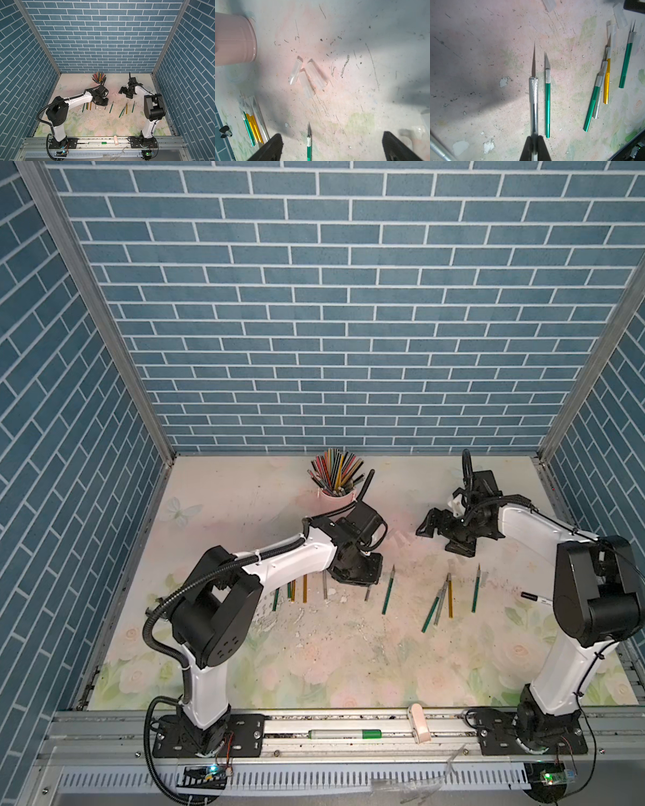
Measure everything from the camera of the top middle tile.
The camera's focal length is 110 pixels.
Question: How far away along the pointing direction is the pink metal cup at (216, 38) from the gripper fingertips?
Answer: Roughly 113 millimetres.

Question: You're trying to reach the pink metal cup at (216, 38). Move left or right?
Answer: Easy: left.

